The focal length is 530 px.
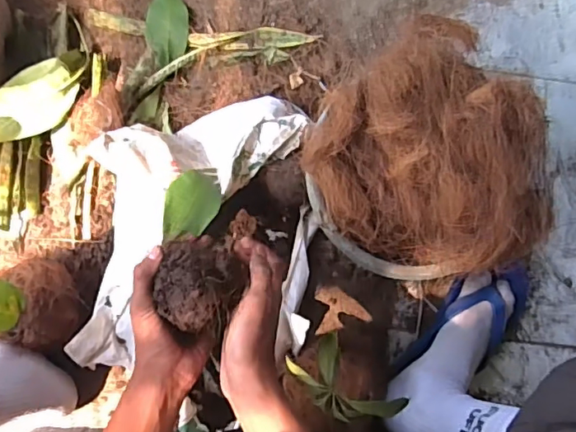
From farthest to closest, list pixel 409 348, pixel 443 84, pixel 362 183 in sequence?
pixel 409 348 → pixel 362 183 → pixel 443 84

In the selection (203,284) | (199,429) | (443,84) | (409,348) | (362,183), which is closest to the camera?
(203,284)

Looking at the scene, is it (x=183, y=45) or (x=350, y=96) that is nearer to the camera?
(x=350, y=96)

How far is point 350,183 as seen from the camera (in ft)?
1.890

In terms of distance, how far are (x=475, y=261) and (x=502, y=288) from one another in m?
0.221

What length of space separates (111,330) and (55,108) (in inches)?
12.04

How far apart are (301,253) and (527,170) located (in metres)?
0.315

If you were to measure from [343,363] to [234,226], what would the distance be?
0.237m

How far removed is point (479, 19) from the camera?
796 mm

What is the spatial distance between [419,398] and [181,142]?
0.438 meters

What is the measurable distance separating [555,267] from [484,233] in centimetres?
33.1

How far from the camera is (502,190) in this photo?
0.506 meters

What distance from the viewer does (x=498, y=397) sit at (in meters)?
0.745

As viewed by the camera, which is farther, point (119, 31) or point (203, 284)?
point (119, 31)

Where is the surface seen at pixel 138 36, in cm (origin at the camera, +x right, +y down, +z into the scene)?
(-21.7, -25.9, 76.0)

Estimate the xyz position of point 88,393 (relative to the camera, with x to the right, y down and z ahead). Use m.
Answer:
(-0.265, 0.236, 0.698)

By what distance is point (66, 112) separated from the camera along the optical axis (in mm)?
712

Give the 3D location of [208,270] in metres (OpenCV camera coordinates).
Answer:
(-0.074, 0.051, 0.489)

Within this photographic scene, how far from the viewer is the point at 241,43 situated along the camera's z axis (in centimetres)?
75.9

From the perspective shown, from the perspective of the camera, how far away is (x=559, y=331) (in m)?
0.760

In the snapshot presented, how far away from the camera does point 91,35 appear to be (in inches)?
29.68

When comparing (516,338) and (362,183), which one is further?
(516,338)

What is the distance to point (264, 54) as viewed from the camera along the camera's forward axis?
760 millimetres
